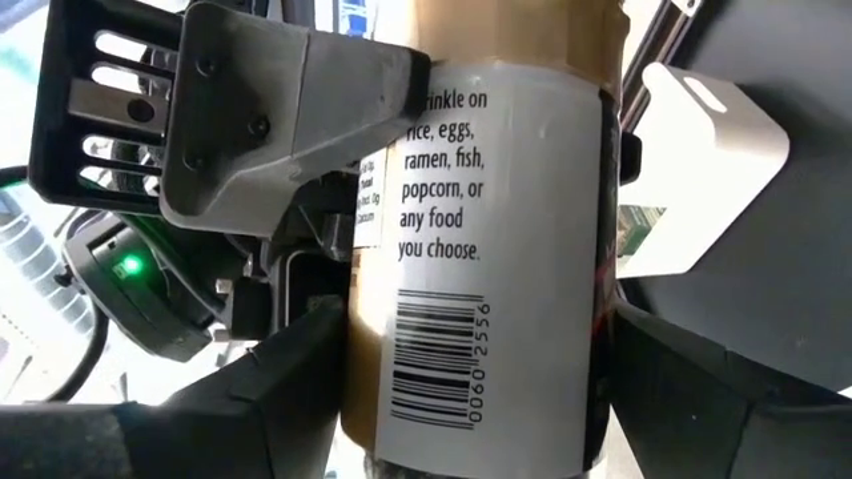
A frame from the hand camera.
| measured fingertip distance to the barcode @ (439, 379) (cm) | 3.5 |
